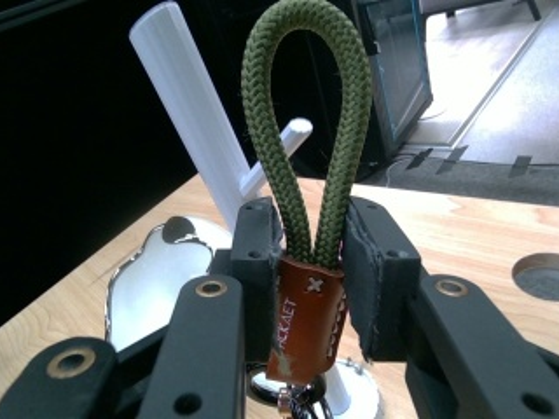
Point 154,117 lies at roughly 1158 millimetres from the camera.
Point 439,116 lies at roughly 1883 millimetres from the camera.
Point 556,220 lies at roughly 326 millimetres from the camera.
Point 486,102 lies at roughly 1825 millimetres from the camera.
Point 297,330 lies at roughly 94 millimetres from the camera.
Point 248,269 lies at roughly 74 millimetres from the camera.
